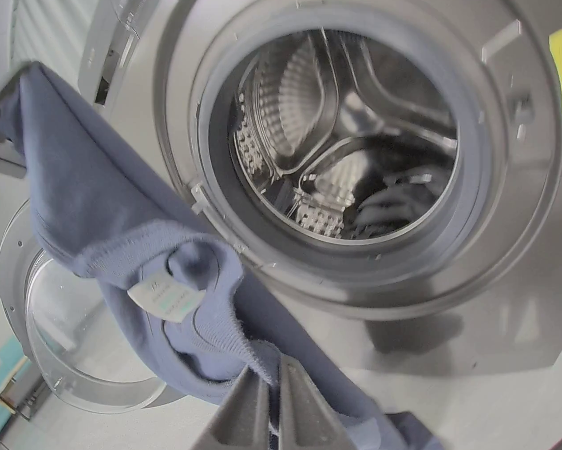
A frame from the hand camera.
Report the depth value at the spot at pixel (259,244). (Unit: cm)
36.1 centimetres

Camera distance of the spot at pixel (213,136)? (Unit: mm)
271 millimetres

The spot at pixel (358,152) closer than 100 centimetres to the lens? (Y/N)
Y

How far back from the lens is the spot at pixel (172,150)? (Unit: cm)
31.6 centimetres

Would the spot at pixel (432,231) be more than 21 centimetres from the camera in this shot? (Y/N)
Y

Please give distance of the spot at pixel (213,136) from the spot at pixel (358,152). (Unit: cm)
34.9 centimetres

